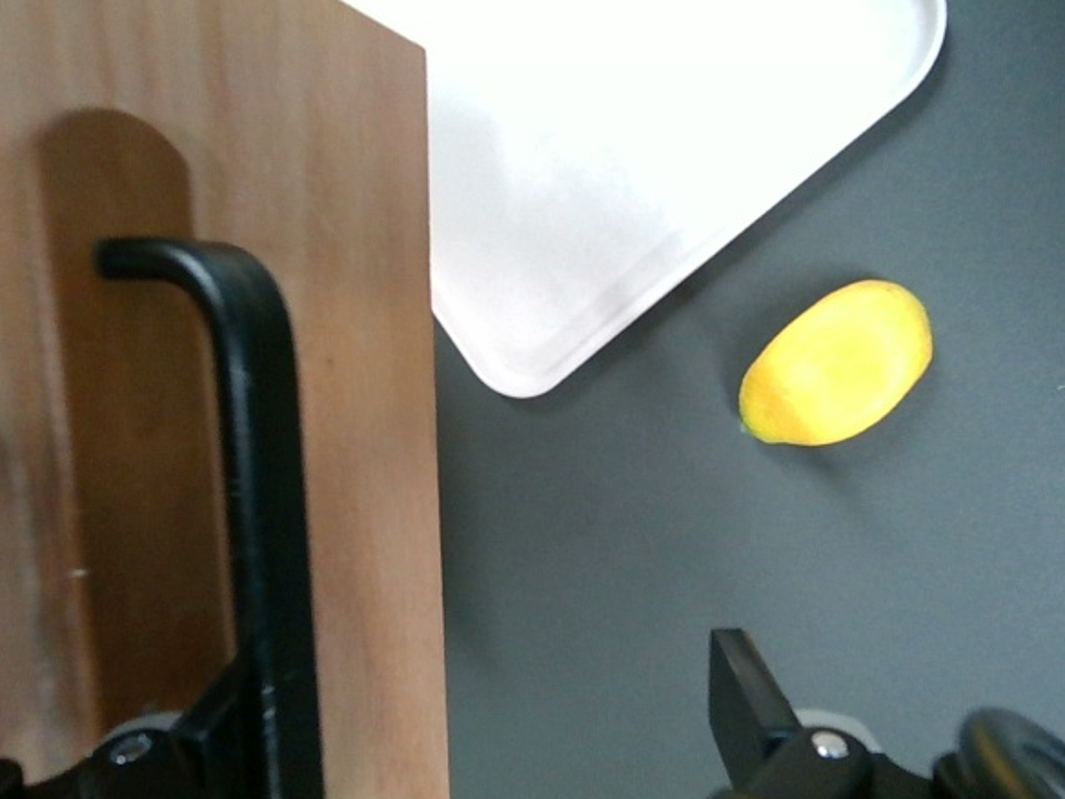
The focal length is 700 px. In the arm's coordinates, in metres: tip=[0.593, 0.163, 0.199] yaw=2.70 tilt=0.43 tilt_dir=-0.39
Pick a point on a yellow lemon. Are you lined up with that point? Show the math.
Yellow lemon: at (845, 363)
Going straight down, the gripper lands at: (704, 445)
Gap right in the image ≈ 0.064 m
Gap up in the image ≈ 0.046 m
Image right, in the arm's axes = (cos(yaw), sin(yaw)) = (cos(2.70), sin(2.70)) = (-0.904, 0.427)
Image up, in the arm's axes = (-sin(yaw), cos(yaw)) = (-0.427, -0.904)
Move = gap right × image right + gap up × image up = 0.064 × (-0.904, 0.427) + 0.046 × (-0.427, -0.904) = (-0.077, -0.014) m
Target = tip + move = (0.593, 0.163) + (-0.077, -0.014) = (0.516, 0.149) m
Length of the move = √((-0.077)² + (-0.014)²) = 0.078 m
Lined up (within 0.02 m)? 0.078 ≥ 0.02, so no
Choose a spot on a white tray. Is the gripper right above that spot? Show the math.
White tray: at (627, 110)
Going straight down, the gripper lands at: (704, 445)
Gap right in the image ≈ -0.039 m
Gap up in the image ≈ 0.163 m
Image right, in the arm's axes = (cos(yaw), sin(yaw)) = (cos(2.70), sin(2.70)) = (-0.904, 0.427)
Image up, in the arm's axes = (-sin(yaw), cos(yaw)) = (-0.427, -0.904)
Move = gap right × image right + gap up × image up = -0.039 × (-0.904, 0.427) + 0.163 × (-0.427, -0.904) = (-0.034, -0.164) m
Target = tip + move = (0.593, 0.163) + (-0.034, -0.164) = (0.559, -0.001) m
Length of the move = √((-0.034)² + (-0.164)²) = 0.167 m
Lined up (within 0.02 m)? 0.167 ≥ 0.02, so no
